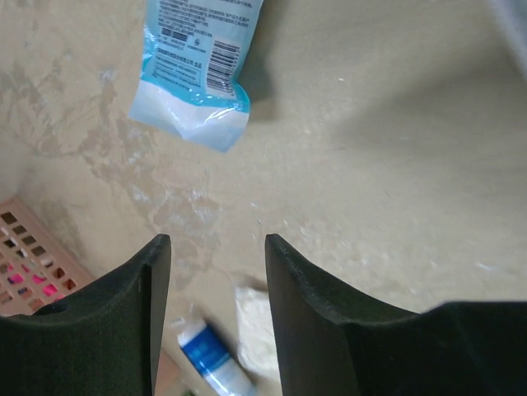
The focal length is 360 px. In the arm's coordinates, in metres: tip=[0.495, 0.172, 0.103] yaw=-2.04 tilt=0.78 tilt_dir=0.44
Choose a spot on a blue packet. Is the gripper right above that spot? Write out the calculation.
Blue packet: at (199, 65)
Going straight down, the gripper lands at: (310, 177)
Gap right in the picture ≈ -0.060 m
Gap up in the picture ≈ 0.061 m
Picture right, in the arm's axes = (cos(yaw), sin(yaw)) = (cos(-2.04), sin(-2.04)) = (-0.452, -0.892)
Picture up, in the arm's axes = (-sin(yaw), cos(yaw)) = (0.892, -0.452)
Move = gap right · picture right + gap up · picture up = -0.060 · (-0.452, -0.892) + 0.061 · (0.892, -0.452) = (0.082, 0.026) m
Target = tip + move = (0.495, 0.172) + (0.082, 0.026) = (0.577, 0.198) m
Length of the move = √(0.082² + 0.026²) = 0.086 m
Lined up (within 0.02 m)? 0.086 ≥ 0.02, so no
